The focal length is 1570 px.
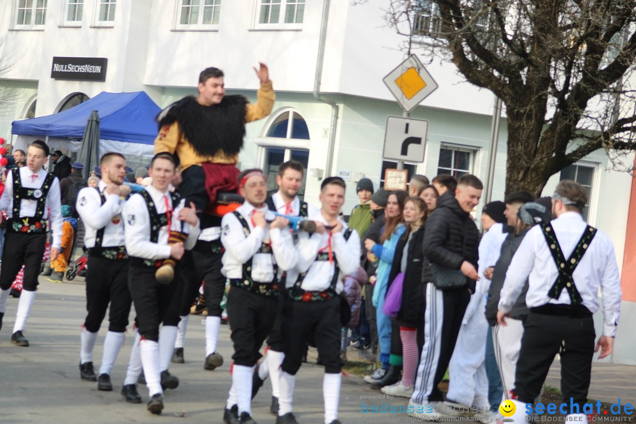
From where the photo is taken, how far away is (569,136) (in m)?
16.0

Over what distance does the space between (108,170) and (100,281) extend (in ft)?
3.06

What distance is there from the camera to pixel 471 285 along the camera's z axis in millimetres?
13813

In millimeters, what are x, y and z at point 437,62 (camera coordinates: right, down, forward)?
(2632, -3295, 34693)

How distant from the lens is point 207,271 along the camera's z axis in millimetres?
13683

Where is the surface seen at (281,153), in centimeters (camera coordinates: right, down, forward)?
(-87, -139, 3726)

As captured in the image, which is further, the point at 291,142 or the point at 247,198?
the point at 291,142

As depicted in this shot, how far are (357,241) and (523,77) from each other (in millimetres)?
6192

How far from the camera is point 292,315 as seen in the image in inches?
450

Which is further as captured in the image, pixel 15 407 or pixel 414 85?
pixel 414 85

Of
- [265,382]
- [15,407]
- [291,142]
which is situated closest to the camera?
[15,407]

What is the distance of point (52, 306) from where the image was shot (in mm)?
21774

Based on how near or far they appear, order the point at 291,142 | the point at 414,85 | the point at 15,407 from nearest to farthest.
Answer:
the point at 15,407 < the point at 414,85 < the point at 291,142

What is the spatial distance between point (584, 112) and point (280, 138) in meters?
21.5

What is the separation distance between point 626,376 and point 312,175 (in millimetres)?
14242

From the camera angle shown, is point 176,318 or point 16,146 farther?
point 16,146

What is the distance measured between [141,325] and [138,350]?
566mm

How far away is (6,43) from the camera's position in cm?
4769

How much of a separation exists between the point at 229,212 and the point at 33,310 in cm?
981

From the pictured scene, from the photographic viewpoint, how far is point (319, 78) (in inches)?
1350

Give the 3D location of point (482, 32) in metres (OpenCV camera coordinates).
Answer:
(1.72, -1.89, 16.53)

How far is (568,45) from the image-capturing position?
1516 cm

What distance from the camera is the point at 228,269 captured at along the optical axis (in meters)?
11.3
